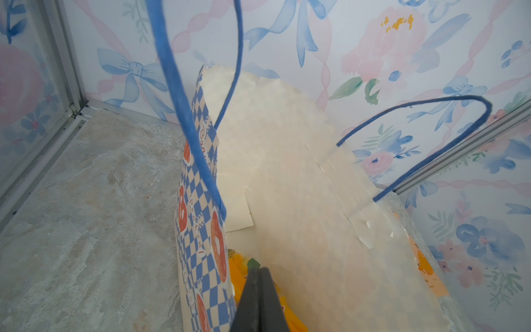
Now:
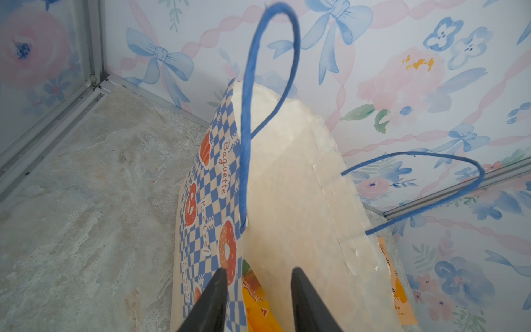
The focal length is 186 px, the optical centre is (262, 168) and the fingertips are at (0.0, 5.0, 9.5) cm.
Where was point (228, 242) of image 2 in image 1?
[217, 234]
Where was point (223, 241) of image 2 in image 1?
[213, 236]
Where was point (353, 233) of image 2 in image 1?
[360, 203]
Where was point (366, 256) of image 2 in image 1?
[378, 225]
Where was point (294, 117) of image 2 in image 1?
[278, 99]
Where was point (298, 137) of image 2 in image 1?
[286, 120]
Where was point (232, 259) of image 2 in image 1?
[222, 252]
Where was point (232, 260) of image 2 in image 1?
[222, 252]
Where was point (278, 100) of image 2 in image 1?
[257, 82]
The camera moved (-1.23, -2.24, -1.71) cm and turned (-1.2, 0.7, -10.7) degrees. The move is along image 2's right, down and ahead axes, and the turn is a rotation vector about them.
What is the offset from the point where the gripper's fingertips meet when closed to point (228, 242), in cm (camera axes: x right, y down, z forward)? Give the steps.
Match in image 1: (217, 234)
Lens distortion: small
Without the rotation = (217, 234) rotated by (1.2, -0.7, 10.7) degrees = (204, 220)
Parallax in x = 204 - 228 = -24 px
Pixels from centre = 204 - 262 = -58 px
Depth = (focal length * move right - pixels from centre * move ahead) / parallax = (186 * (-1.23) - (-58) * (-1.71)) / (-24) = (-228.78 - 99.18) / (-24) = -327.96 / (-24) = 13.7 cm
Right of the camera ~ -2.5 cm
Down from the camera ~ 5.1 cm
From the fingertips = (right, down, depth) - fingertips = (-2.5, 5.1, 13.7) - (0.0, 5.0, 9.5) = (-2.5, 0.1, 4.2) cm
Between the fingers? no
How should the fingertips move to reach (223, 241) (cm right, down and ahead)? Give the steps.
Match in image 1: (213, 236)
Lens distortion: small
Without the rotation = (213, 236) rotated by (1.2, -0.7, 10.7) degrees = (200, 221)
Parallax in x = 200 - 223 = -23 px
Pixels from centre = 200 - 262 = -62 px
Depth = (focal length * move right - pixels from centre * move ahead) / parallax = (186 * (-1.23) - (-62) * (-1.71)) / (-23) = (-228.78 - 106.02) / (-23) = -334.8 / (-23) = 14.6 cm
Right of the camera ~ -3.0 cm
Down from the camera ~ 5.4 cm
From the fingertips = (right, down, depth) - fingertips = (-3.0, 5.4, 14.6) - (0.0, 5.0, 9.5) = (-3.0, 0.4, 5.1) cm
Between the fingers? no
